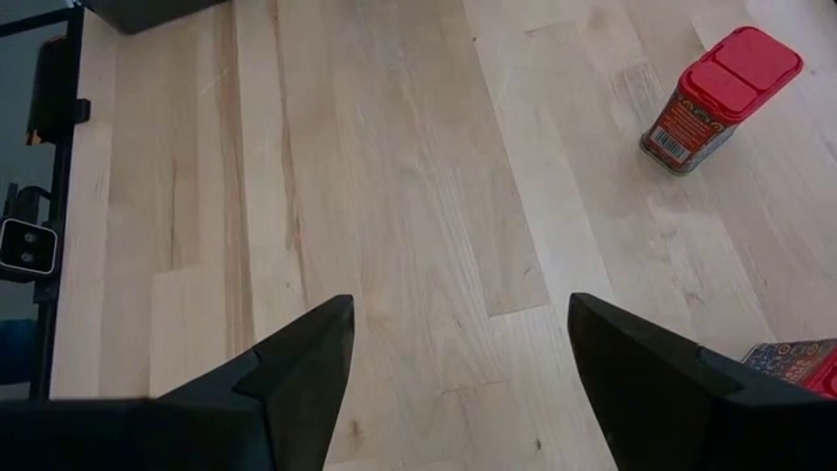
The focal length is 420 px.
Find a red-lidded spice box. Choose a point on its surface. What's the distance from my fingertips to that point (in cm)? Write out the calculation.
Where the fingertips would meet: pixel (459, 308), depth ≈ 10.9 cm
Red-lidded spice box: pixel (739, 73), depth ≈ 26.3 cm
Forward = object depth - fingertip depth = 26.3 - 10.9 = 15.4 cm
Right of the fingertips ≈ 19.2 cm
Down from the fingertips ≈ -12.1 cm
Straight-line distance = √(forward² + right² + down²) = √(15.4² + 19.2² + (-12.1)²) = 27.4 cm
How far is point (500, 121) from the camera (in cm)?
36.8
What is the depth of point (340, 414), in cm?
31.3
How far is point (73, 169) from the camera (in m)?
0.420
